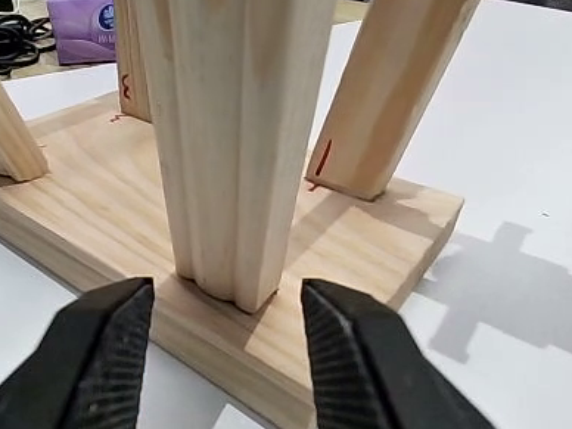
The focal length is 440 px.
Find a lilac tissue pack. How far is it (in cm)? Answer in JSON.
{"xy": [95, 19], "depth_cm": 45.1}
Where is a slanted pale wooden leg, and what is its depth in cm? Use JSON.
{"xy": [392, 61], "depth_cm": 18.5}
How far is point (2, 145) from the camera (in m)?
0.20
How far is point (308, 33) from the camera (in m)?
0.09
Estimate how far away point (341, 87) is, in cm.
20.0
